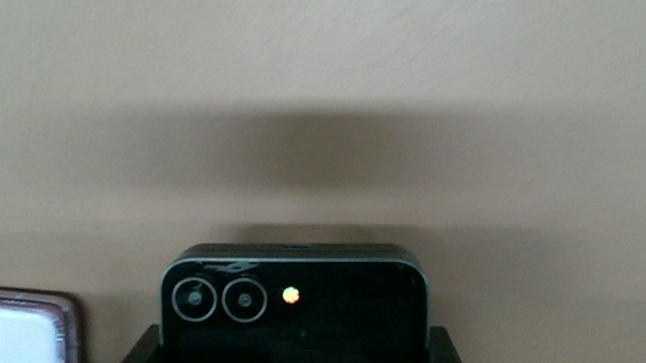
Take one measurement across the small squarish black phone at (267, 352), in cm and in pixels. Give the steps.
Real size ~ 6.9 cm
Opposite edges: (163, 352), (426, 352)
Size in pixels = 426 - 163 = 263 px
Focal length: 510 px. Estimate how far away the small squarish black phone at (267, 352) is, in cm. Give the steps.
Distance = focal length * real size / size in pixels = 510 * 6.9 / 263 = 13.4 cm
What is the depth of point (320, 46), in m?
0.178
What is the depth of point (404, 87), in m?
0.179
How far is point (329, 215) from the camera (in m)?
0.189
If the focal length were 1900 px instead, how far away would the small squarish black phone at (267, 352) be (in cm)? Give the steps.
Distance = focal length * real size / size in pixels = 1900 * 6.9 / 263 = 49.8 cm
